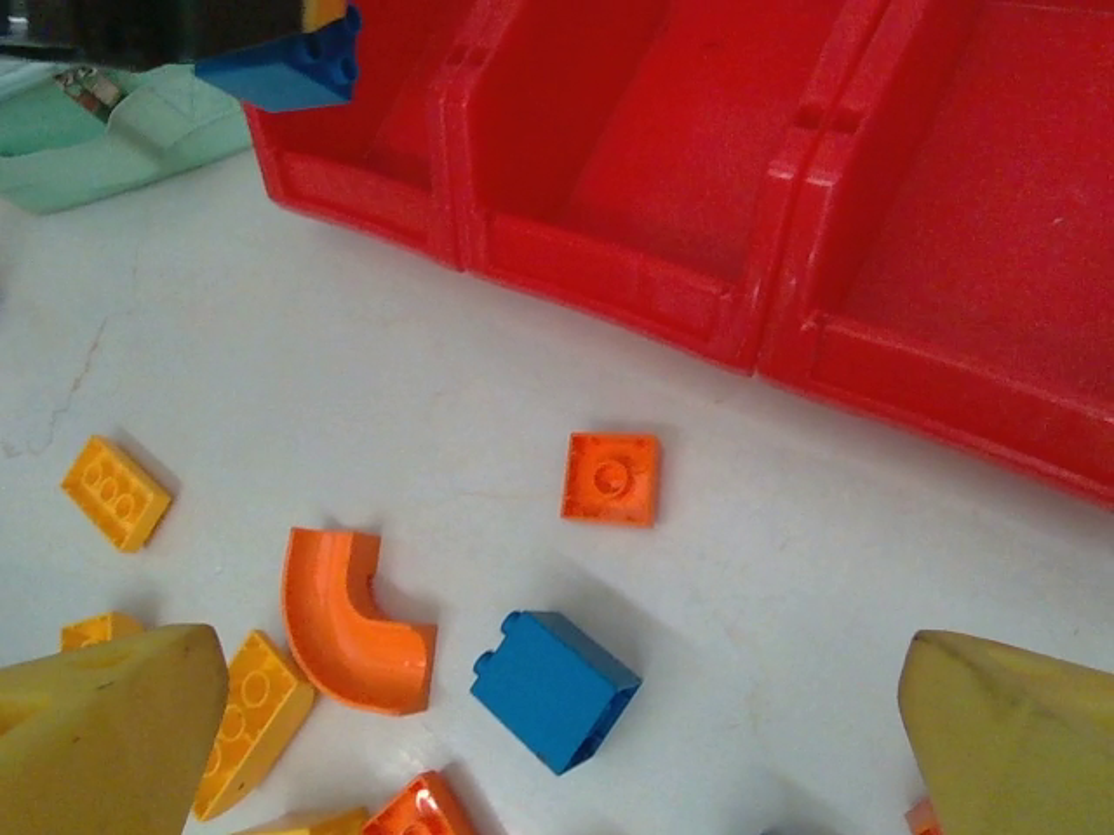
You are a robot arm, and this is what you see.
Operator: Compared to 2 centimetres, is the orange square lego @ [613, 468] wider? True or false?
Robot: true
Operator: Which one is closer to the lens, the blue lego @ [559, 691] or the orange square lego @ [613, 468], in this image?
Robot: the blue lego
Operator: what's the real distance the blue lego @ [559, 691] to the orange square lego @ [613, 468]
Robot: 0.077 metres
